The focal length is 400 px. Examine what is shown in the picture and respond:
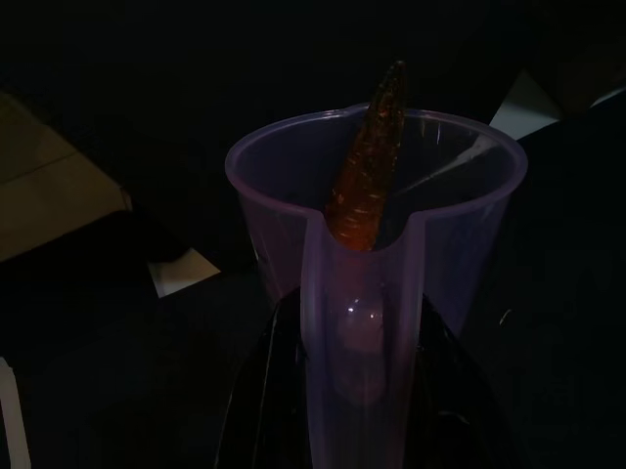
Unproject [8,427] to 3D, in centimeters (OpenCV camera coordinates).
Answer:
(-46.6, 30.0, 59.5)

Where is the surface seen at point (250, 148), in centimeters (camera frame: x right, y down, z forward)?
(-2.5, -3.3, 15.5)

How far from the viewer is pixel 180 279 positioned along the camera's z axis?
67.5 cm

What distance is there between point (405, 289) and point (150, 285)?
68.3cm

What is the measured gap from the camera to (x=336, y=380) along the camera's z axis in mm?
88

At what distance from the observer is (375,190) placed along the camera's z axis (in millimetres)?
124

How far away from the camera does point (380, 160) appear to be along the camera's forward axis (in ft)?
0.40

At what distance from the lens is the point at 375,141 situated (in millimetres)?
121

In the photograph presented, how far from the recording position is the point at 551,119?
28.24 inches

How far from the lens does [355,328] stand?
0.280 ft

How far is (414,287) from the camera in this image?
0.259 ft

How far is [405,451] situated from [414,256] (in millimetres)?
38

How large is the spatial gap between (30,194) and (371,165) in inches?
36.00

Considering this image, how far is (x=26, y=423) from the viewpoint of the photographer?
2.051 feet

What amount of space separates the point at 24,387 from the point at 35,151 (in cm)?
48.1

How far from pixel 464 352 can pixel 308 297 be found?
0.104 ft

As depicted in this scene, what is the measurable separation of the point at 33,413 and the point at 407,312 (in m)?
0.78

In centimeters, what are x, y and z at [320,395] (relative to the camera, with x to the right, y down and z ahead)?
(0.1, 3.5, 8.4)
